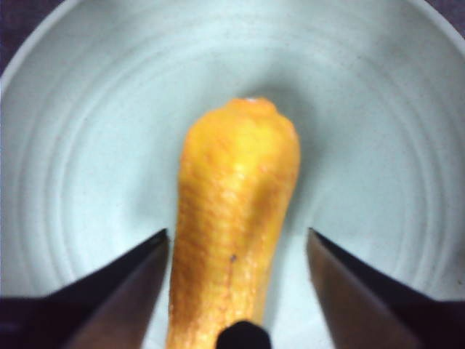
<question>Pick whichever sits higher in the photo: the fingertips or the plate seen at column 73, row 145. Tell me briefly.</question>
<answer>In the photo, the plate seen at column 73, row 145 appears higher than the fingertips.</answer>
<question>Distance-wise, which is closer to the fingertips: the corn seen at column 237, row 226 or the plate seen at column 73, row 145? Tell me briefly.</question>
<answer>Should be the corn.</answer>
